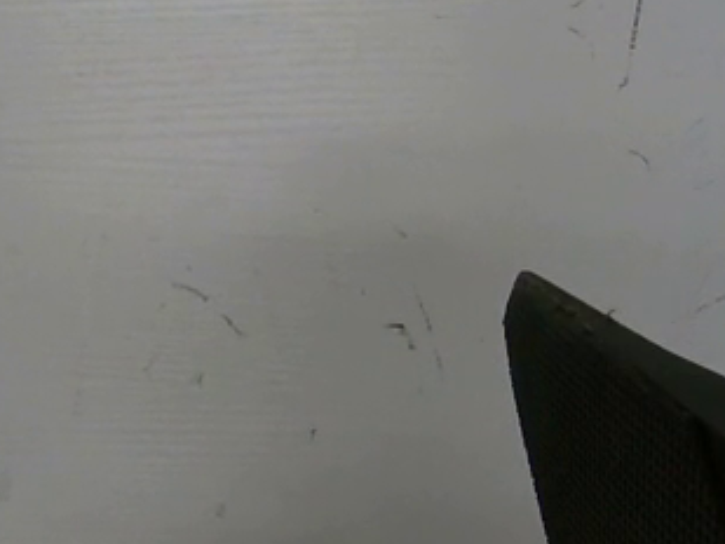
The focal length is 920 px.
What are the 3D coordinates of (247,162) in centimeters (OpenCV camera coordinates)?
(-4.7, -4.5, 37.1)

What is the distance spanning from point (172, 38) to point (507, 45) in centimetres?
13.5

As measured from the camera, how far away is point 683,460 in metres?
0.091

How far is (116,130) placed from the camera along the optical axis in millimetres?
368

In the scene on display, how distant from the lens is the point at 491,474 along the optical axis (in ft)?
1.275

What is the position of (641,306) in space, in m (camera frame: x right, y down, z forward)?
(0.110, 0.013, 0.382)

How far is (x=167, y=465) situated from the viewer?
0.385 m

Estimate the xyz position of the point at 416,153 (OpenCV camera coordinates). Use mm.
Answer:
(21, -48, 372)

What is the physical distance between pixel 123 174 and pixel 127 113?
0.083 feet

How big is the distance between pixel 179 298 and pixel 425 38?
14.6 centimetres

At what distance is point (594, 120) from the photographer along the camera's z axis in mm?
373

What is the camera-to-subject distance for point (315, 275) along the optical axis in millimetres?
377

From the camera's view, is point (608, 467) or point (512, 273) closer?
point (608, 467)

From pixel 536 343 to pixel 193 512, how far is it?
28.3 centimetres

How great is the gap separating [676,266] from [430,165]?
0.106m

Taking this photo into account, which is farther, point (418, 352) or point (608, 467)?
point (418, 352)

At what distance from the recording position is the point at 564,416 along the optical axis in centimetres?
12.4

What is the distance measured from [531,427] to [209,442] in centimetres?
26.5

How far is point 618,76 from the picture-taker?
1.217ft

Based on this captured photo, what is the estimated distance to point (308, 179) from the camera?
37.2 centimetres
